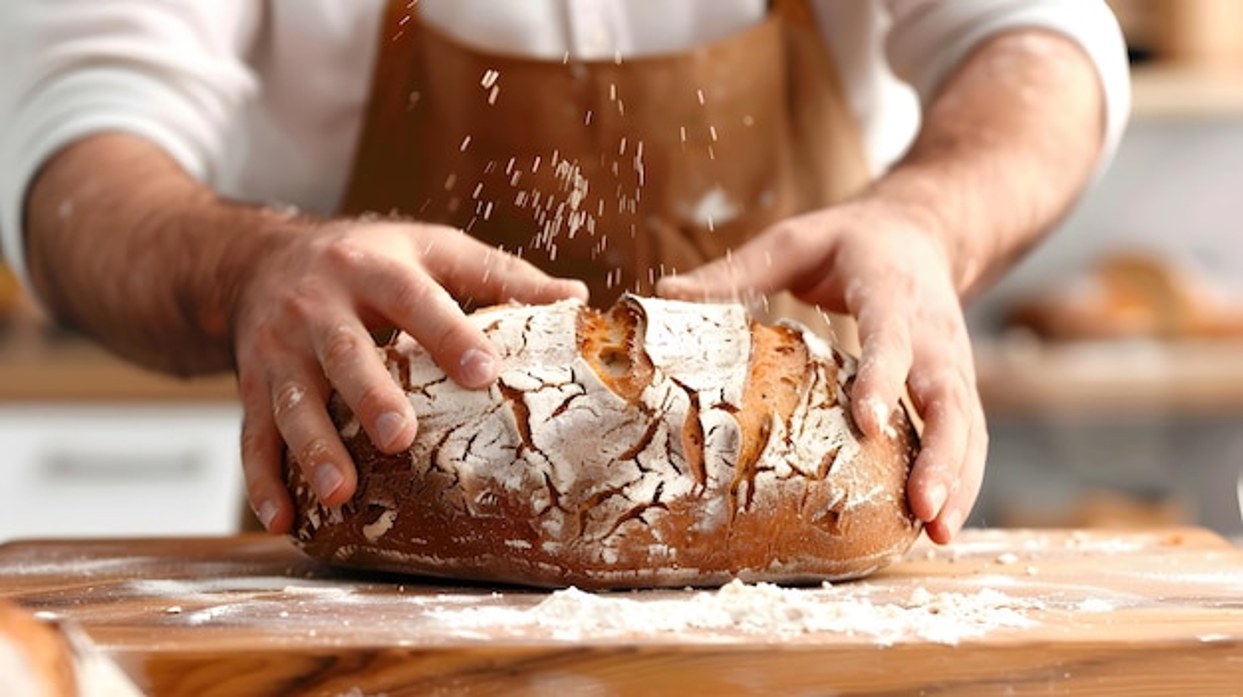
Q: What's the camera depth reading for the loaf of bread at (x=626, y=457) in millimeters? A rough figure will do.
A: I'd say 1151 mm.
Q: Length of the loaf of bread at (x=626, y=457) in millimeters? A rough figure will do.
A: About 280 mm, I think.
